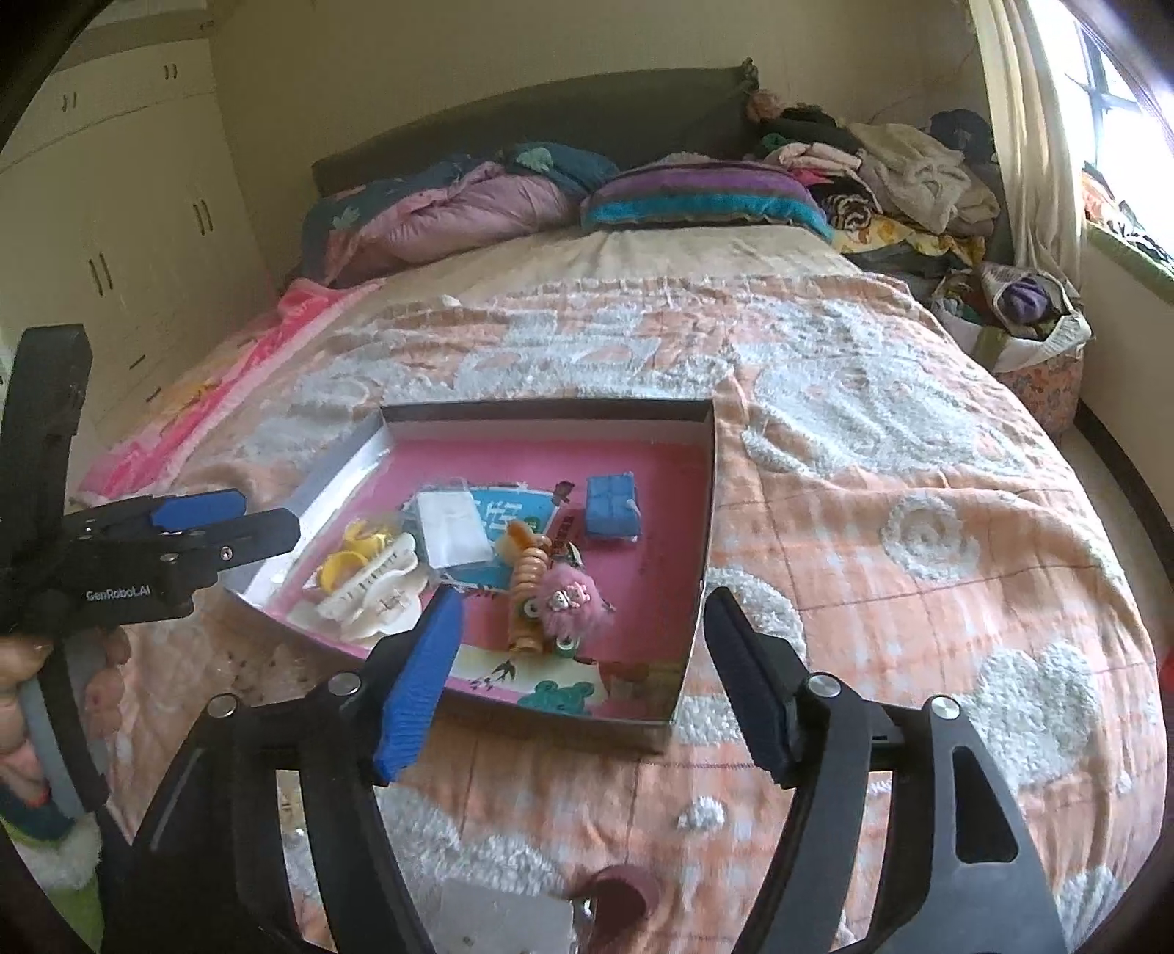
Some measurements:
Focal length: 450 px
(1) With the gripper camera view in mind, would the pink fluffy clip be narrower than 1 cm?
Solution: No
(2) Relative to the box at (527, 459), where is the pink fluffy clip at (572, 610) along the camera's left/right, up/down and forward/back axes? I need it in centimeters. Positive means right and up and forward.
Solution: [3.7, -7.7, -14.2]
